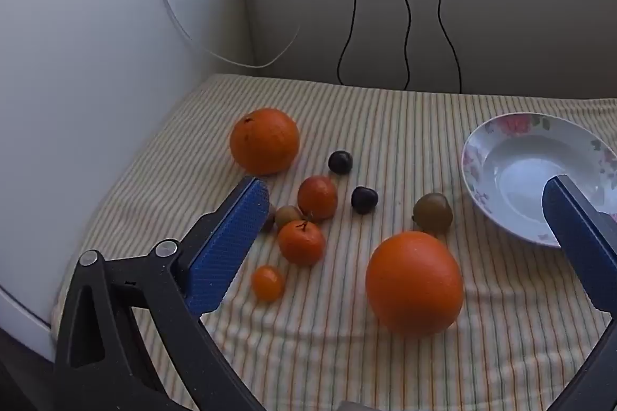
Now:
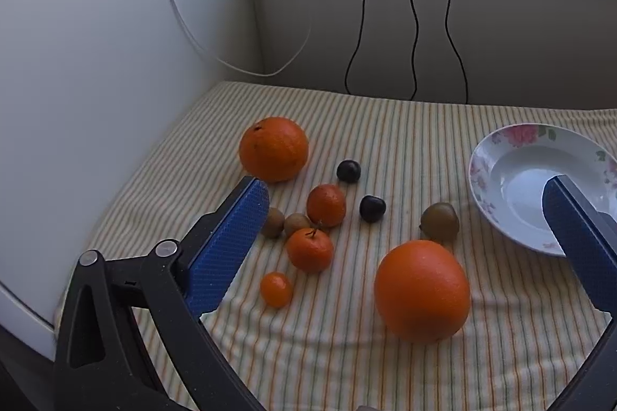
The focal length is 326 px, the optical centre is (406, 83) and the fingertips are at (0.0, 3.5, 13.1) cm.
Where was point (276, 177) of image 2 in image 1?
[267, 169]
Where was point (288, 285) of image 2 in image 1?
[280, 278]
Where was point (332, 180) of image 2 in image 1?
[323, 172]
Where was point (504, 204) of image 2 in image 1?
[498, 195]
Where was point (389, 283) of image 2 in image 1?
[381, 276]
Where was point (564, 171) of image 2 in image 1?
[560, 163]
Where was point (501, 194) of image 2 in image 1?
[495, 184]
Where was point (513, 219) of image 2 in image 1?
[508, 209]
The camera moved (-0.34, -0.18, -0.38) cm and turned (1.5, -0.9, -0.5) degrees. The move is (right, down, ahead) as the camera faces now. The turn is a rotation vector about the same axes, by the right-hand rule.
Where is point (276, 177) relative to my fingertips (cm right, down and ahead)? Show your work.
Match in image 1: (267, 169)
Lens distortion: too large to triangulate
Estimated depth ≈ 28.6 cm
Right of the camera ≈ -12.5 cm
Down from the camera ≈ 9.0 cm
Offset = (right, down, depth) - fingertips = (-12.5, 9.0, 28.6) - (0.0, 3.5, 13.1) = (-12.5, 5.5, 15.5) cm
If I closed now, would that point be between the fingertips? no
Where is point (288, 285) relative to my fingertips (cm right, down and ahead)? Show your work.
Match in image 1: (280, 278)
Lens distortion: too large to triangulate
Estimated depth ≈ 19.8 cm
Right of the camera ≈ -8.8 cm
Down from the camera ≈ 15.1 cm
Offset = (right, down, depth) - fingertips = (-8.8, 15.1, 19.8) - (0.0, 3.5, 13.1) = (-8.8, 11.6, 6.7) cm
If I closed now, would that point be between the fingertips? no
